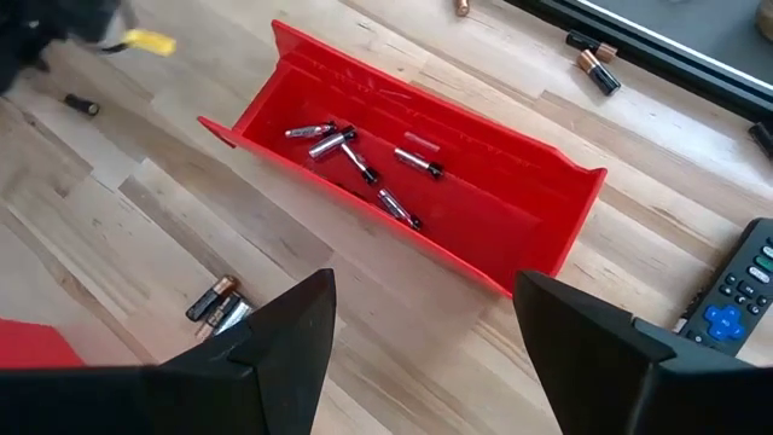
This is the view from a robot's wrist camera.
> The blue button @ (726, 323), left of the hand or right of it?
right
> Along the approach axis only, how far from the fingertips to the blue button @ (726, 323)? Answer in centimeters.
15.0 cm
